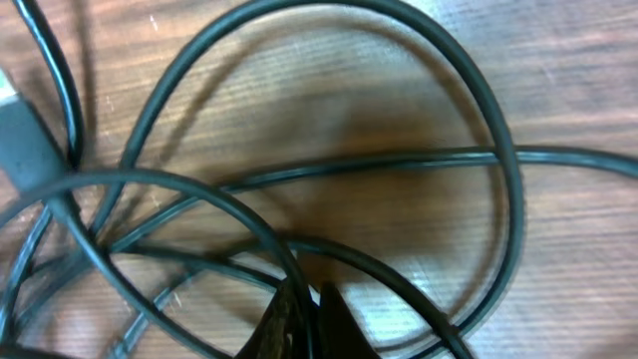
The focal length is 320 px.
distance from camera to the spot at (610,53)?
7.9 cm
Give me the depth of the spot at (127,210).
11.0 cm
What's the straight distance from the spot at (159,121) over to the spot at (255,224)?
4.6 cm
